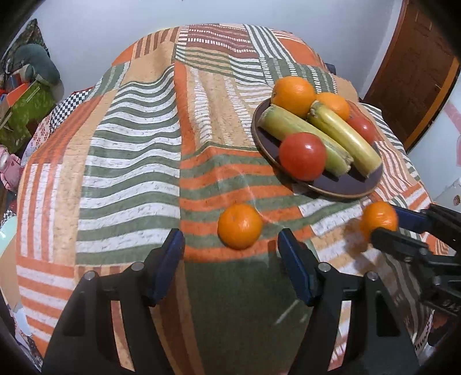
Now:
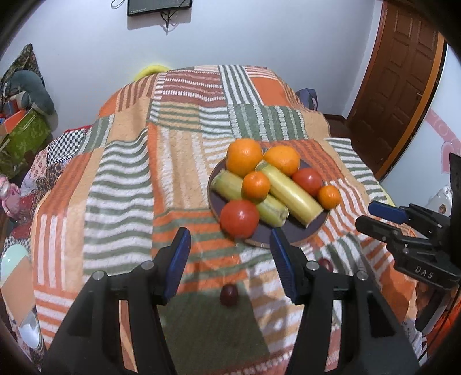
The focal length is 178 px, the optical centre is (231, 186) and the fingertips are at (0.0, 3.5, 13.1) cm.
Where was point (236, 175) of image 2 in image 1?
[289, 111]
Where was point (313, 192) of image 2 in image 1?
[370, 142]
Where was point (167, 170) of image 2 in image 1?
[201, 102]
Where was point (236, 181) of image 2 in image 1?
[292, 116]
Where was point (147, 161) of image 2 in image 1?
[173, 98]
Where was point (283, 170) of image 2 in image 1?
[338, 114]
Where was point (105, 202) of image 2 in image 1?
[115, 142]
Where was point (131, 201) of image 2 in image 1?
[151, 140]
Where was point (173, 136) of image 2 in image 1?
[203, 76]
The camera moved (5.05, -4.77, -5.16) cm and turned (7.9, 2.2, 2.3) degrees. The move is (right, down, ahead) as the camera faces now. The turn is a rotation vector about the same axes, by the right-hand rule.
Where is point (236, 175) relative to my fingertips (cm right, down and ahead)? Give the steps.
Match in image 1: (289, 111)
Lens distortion: too large to triangulate
Depth ≈ 25.9 cm
Right of the camera = (x - centre x) · depth / focal length = (236 - 231) · 25.9 / 178 = 0.7 cm
Down from the camera = (y - centre y) · depth / focal length = (175 - 186) · 25.9 / 178 = -1.6 cm
Offset = (right, down, depth) - fingertips = (0.7, -1.6, 25.9) - (0.0, 3.5, 13.1) = (0.7, -5.1, 12.8) cm
Is that point where the fingertips would close? no
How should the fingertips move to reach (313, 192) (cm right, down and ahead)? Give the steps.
Match in image 1: (370, 142)
Lens distortion: too large to triangulate
Depth ≈ 23.9 cm
Right of the camera ≈ 12.1 cm
Down from the camera ≈ 0.9 cm
Offset = (right, down, depth) - fingertips = (12.1, 0.9, 23.9) - (0.0, 3.5, 13.1) = (12.1, -2.6, 10.8) cm
Is that point where the fingertips would close? no
